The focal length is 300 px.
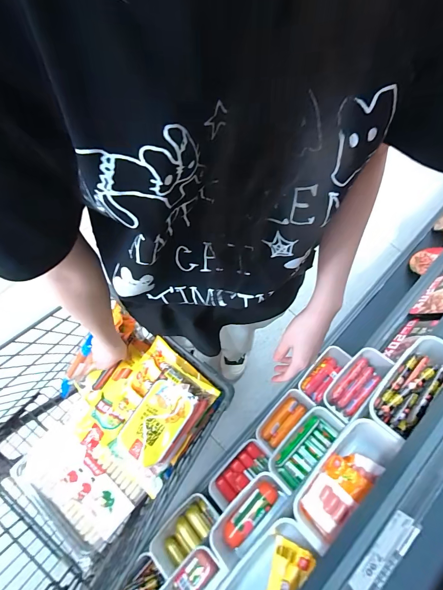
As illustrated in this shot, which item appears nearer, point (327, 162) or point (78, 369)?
point (327, 162)

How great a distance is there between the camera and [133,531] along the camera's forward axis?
2.338ft

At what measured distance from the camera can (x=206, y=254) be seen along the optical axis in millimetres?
300

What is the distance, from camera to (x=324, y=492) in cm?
52.4

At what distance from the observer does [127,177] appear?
17.7cm

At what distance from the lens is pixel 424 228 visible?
4.298 feet

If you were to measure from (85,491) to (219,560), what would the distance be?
332 mm

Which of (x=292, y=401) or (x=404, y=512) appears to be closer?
(x=404, y=512)

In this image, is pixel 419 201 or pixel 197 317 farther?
pixel 419 201

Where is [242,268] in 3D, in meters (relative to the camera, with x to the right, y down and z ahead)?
(0.021, -0.027, 0.299)

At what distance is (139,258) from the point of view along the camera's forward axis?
0.245 m

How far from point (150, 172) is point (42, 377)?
712mm

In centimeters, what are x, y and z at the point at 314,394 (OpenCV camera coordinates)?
(31.7, 34.0, 102.0)

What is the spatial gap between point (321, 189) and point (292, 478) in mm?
768

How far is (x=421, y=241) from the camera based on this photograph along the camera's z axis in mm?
1287

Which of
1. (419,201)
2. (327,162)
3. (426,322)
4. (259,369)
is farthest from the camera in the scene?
(419,201)

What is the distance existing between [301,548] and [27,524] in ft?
1.999

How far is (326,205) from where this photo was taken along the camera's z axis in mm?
230

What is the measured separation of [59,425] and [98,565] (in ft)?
1.052

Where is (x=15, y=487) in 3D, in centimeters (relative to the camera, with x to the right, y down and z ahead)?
(-49.6, 46.4, 72.1)

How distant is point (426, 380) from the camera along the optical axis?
0.569 m

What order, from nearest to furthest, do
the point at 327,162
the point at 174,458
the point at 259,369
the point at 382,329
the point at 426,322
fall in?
1. the point at 327,162
2. the point at 174,458
3. the point at 426,322
4. the point at 382,329
5. the point at 259,369

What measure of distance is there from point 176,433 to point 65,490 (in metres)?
0.335
